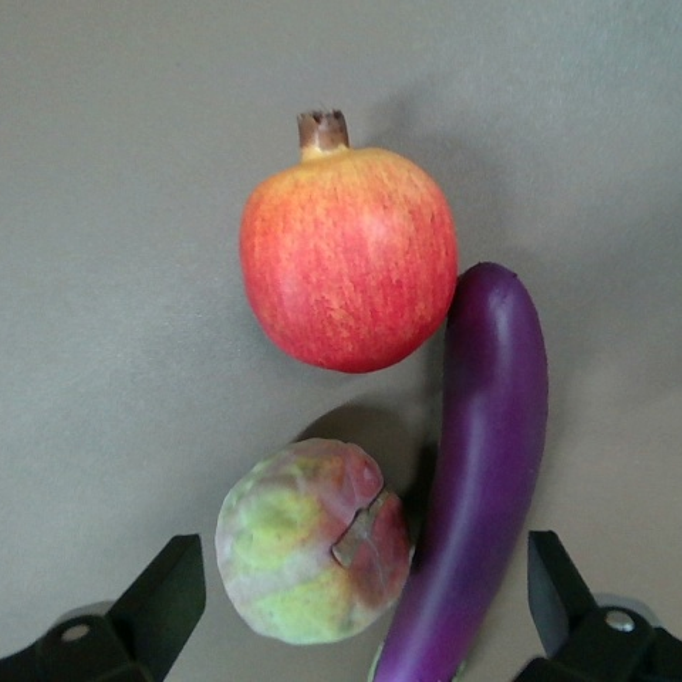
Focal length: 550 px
Sweeping across the picture rightward, which of the pomegranate or the eggplant gets touched last?
[a] the eggplant
[b] the pomegranate
Answer:
a
If you slide a sheet of paper up over the printed photo from its bottom edge, which of the pomegranate or the eggplant gets hidden first?
[a] the eggplant
[b] the pomegranate
Answer:
a
Which direction should the eggplant be nudged, right or left, to bring it sideways toward the pomegranate in the picture?
[a] right
[b] left
Answer:
b
